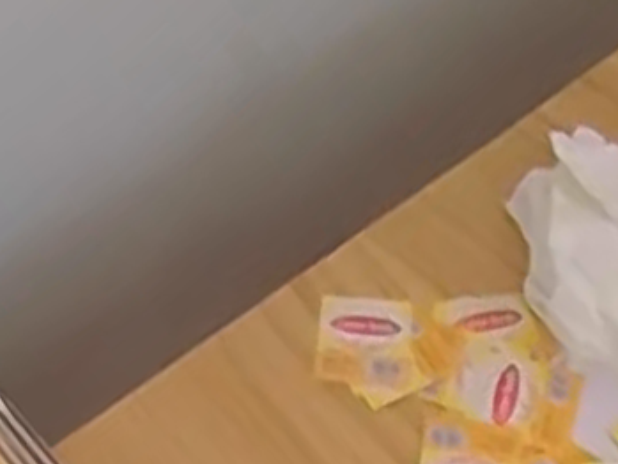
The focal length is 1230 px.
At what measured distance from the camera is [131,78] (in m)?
0.650

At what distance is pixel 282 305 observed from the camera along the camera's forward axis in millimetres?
525

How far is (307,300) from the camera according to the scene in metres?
0.530

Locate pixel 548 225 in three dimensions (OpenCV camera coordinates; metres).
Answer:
(0.100, -0.002, 0.526)

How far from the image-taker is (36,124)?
60.2cm

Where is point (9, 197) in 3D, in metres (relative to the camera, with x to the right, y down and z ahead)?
(-0.151, -0.017, 0.613)

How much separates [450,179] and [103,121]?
187mm

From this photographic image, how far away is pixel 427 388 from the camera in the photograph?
505 mm

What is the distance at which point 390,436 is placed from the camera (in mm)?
491

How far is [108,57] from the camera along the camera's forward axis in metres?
0.620

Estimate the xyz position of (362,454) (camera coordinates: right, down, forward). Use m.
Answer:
(0.021, 0.088, 0.486)

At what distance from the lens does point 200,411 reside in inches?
19.24

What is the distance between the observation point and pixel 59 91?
60.1cm

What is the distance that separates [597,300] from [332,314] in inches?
4.28
